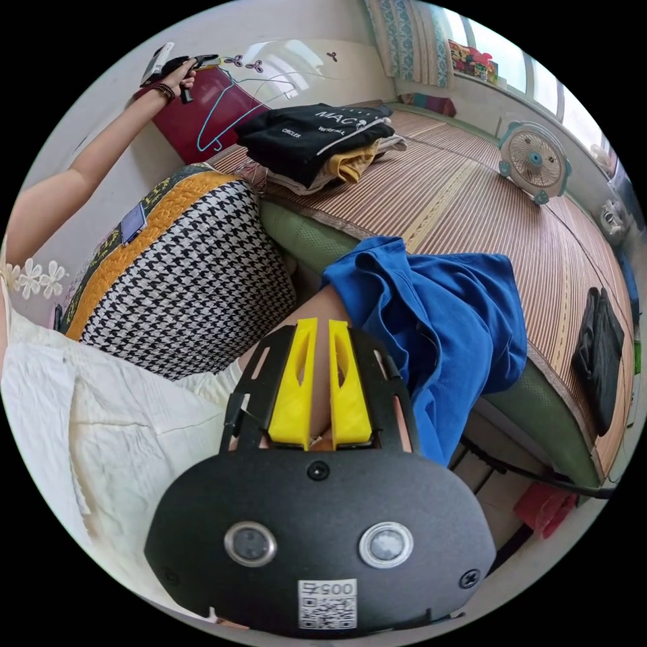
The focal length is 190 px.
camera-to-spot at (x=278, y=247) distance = 23.7 inches.
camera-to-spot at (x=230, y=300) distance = 23.2 inches.
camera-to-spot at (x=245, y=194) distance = 16.4 inches.
